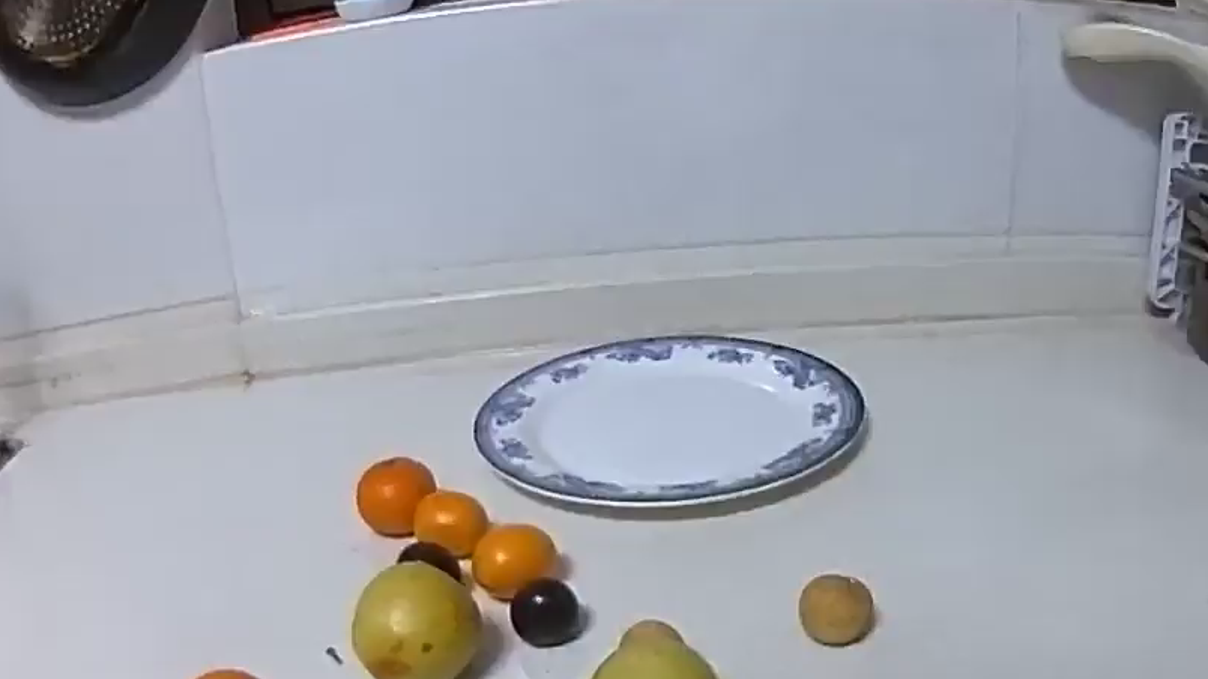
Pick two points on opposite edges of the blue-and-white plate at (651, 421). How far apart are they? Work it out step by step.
Actual size ≈ 21.7 cm
Edges: (475, 433), (865, 413)
Apparent size = √((865 - 475)² + (433 - 413)²) = 391 px
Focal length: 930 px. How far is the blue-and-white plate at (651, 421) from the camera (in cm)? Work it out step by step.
Depth = focal length · actual size / apparent size = 930 · 21.7 / 391 = 51.6 cm
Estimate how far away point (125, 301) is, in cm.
59.7
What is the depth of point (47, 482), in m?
0.496
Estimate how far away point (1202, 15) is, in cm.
60.2
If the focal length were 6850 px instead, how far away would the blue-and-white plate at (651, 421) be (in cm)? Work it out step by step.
Depth = focal length · actual size / apparent size = 6850 · 21.7 / 391 = 380.2 cm
